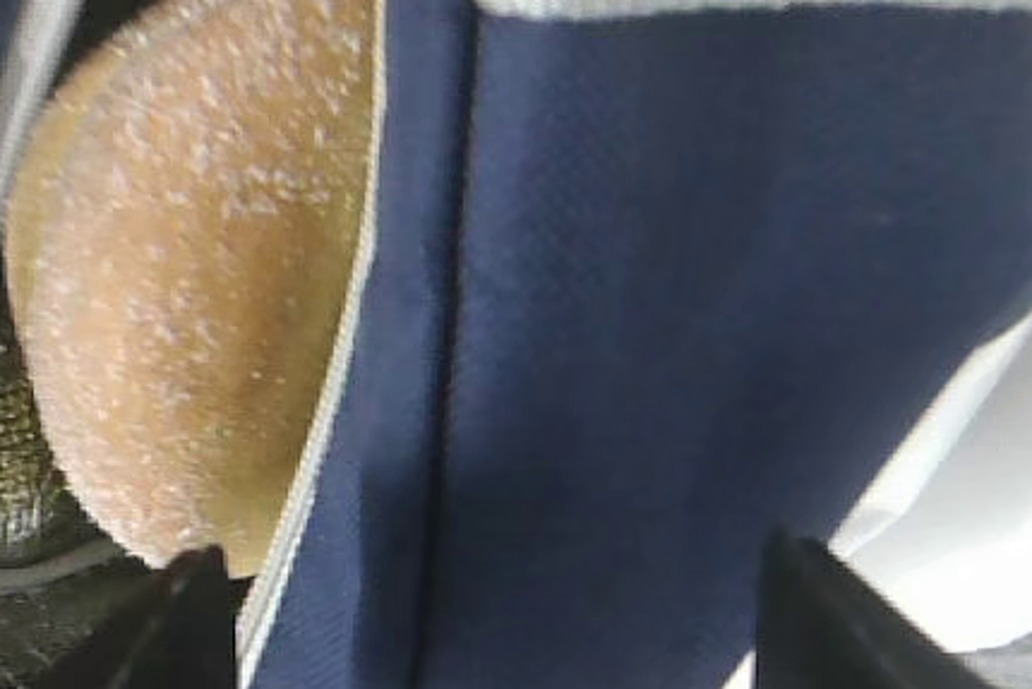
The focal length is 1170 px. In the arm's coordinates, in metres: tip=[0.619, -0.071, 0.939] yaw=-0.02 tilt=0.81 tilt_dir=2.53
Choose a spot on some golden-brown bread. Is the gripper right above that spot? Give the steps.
Golden-brown bread: at (190, 181)
Going straight down, the gripper lands at: (491, 626)
Offset right in the picture ~ -0.048 m
Offset up in the picture ~ 0.050 m
Picture right, in the arm's axes = (cos(yaw), sin(yaw)) = (cos(-0.02), sin(-0.02)) = (1.000, -0.020)
Picture up, in the arm's axes = (-sin(yaw), cos(yaw)) = (0.020, 1.000)
Move = offset right * picture right + offset up * picture up = -0.048 * (1.000, -0.020) + 0.050 * (0.020, 1.000) = (-0.047, 0.051) m
Target = tip + move = (0.619, -0.071) + (-0.047, 0.051) = (0.572, -0.020) m
Distance to move = sqrt((-0.047)**2 + 0.051**2) = 0.069 m
Lined up (within 0.02 m)? 0.069 >= 0.02, so no
